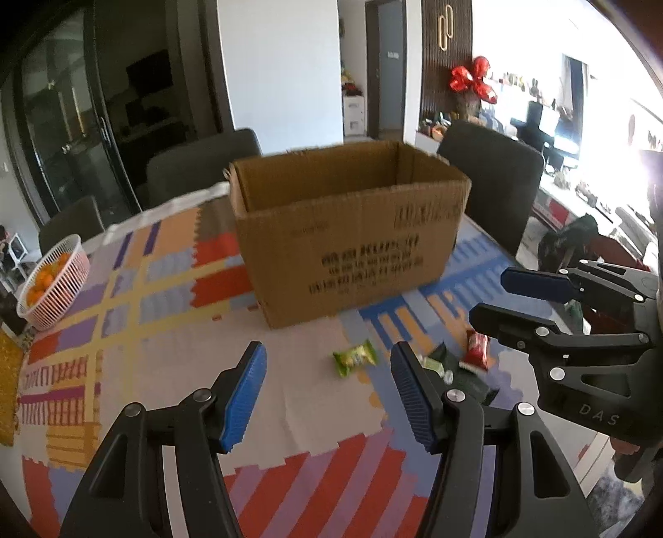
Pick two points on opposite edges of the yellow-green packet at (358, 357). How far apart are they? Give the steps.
Real size ≈ 4.4 cm
Edges: (335, 366), (375, 351)
Apparent size = √((375 − 335)² + (366 − 351)²) = 43 px
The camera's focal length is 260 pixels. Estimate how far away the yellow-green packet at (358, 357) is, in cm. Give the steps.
Depth = focal length × real size / apparent size = 260 × 4.4 / 43 = 26.6 cm
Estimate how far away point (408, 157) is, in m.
0.303
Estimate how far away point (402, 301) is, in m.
0.305
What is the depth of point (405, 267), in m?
0.271
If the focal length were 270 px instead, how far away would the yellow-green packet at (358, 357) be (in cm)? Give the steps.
Depth = focal length × real size / apparent size = 270 × 4.4 / 43 = 27.6 cm
